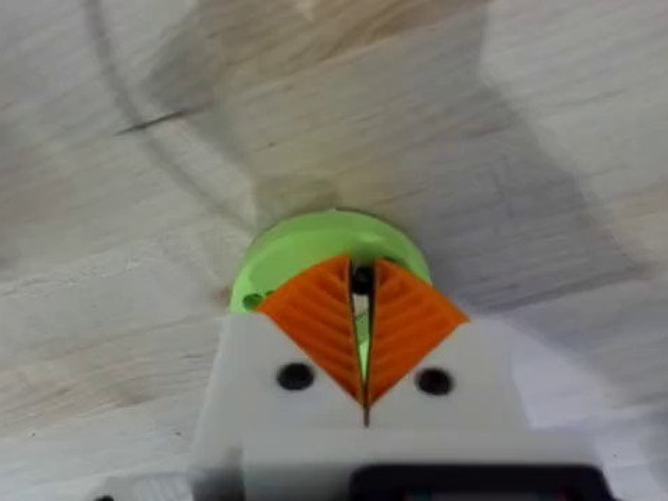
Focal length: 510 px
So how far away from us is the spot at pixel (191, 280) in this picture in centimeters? 23.6 centimeters
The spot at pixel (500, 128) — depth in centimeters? 19.4 centimeters
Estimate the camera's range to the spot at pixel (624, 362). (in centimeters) 26.0 centimeters
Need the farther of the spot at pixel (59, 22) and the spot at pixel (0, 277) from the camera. the spot at pixel (0, 277)
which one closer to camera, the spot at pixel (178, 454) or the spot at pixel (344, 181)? the spot at pixel (344, 181)
